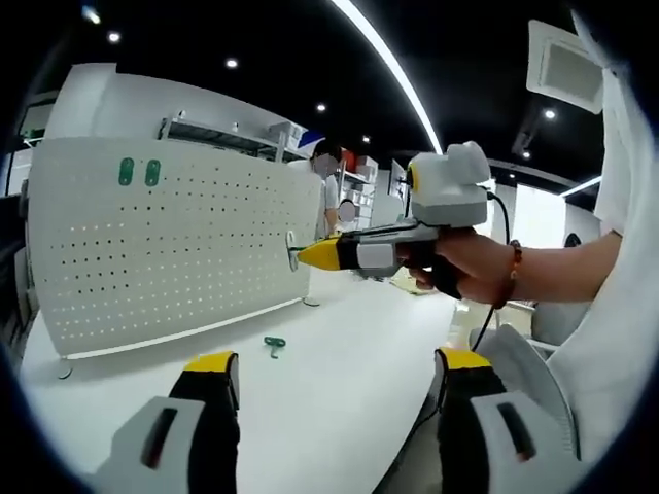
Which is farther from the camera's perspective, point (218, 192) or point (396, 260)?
point (218, 192)

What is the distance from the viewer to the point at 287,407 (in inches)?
9.86

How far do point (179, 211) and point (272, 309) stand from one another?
348mm

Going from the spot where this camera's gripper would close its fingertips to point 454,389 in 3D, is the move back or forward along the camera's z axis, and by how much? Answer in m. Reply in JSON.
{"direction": "back", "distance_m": 0.058}

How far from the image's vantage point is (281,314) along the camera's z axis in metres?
0.534

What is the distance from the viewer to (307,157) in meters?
2.996

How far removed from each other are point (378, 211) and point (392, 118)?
240.4 centimetres

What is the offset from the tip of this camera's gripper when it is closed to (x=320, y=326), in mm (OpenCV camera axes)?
(-29, 131, 381)

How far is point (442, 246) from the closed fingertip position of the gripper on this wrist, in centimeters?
11.4

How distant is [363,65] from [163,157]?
2936 millimetres

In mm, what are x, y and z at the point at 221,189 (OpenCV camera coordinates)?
(-216, -120, 370)

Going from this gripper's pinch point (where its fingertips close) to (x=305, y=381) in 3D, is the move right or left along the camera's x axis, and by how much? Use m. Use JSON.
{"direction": "left", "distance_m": 0.044}

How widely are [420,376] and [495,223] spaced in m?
5.775

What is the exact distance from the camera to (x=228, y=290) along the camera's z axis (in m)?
0.430

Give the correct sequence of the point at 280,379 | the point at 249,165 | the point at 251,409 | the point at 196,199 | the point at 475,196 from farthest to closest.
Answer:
the point at 249,165 → the point at 196,199 → the point at 280,379 → the point at 251,409 → the point at 475,196

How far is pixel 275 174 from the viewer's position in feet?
1.533

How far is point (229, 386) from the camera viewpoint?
70 millimetres

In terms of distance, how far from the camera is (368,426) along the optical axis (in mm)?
228

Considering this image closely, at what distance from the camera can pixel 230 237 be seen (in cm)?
41.0

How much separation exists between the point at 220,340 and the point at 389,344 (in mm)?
368

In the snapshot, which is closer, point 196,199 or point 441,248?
point 441,248

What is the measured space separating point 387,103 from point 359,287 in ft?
11.455

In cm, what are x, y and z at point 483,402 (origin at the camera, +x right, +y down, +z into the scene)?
(5.6, 5.7, 5.2)

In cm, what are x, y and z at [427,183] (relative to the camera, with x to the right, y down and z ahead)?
(7.5, -5.4, 15.5)

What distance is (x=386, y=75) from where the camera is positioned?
2.178m

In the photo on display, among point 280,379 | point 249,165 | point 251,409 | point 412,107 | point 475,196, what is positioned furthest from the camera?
point 412,107
